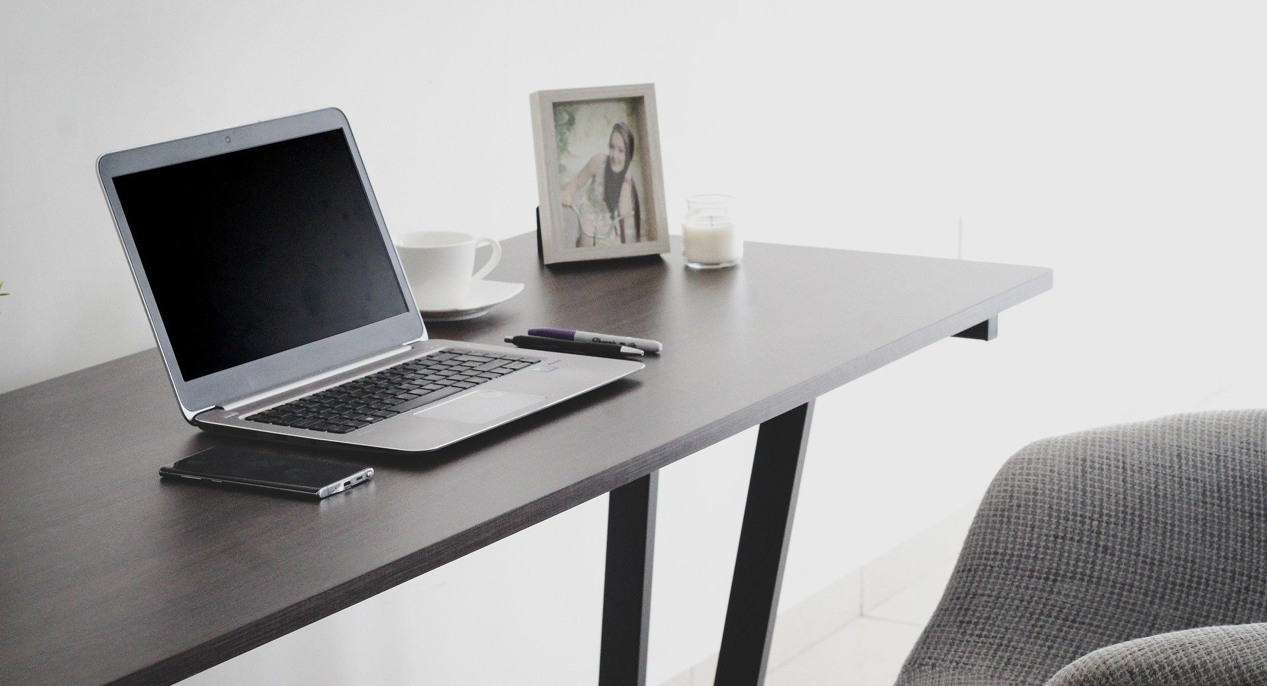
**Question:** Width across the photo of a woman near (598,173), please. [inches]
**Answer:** It measures about 7.3 inches.

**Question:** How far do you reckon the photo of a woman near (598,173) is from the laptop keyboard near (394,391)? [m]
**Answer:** Close to 0.575 metres.

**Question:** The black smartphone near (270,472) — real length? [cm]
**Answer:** My estimate is 16.3 centimetres.

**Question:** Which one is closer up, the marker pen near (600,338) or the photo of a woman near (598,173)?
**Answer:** The nearer one is the marker pen.

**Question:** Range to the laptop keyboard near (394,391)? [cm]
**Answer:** The laptop keyboard near (394,391) sits about 173.8 centimetres away.

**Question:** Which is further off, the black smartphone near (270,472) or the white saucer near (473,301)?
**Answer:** The farther one is the white saucer.

